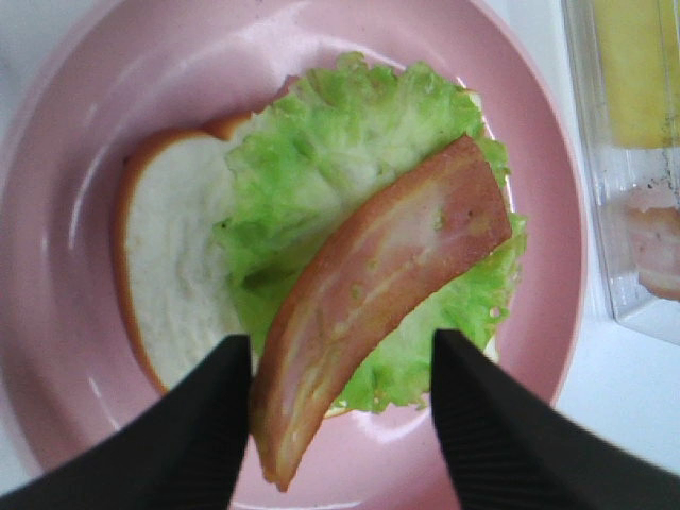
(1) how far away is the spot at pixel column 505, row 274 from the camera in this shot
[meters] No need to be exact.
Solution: 0.20
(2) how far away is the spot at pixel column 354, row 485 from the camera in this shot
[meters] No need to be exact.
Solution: 0.20
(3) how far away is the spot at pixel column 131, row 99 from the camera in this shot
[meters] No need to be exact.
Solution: 0.15
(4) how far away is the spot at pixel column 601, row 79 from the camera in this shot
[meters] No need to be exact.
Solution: 0.25
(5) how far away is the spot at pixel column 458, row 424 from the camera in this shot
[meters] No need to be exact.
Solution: 0.10
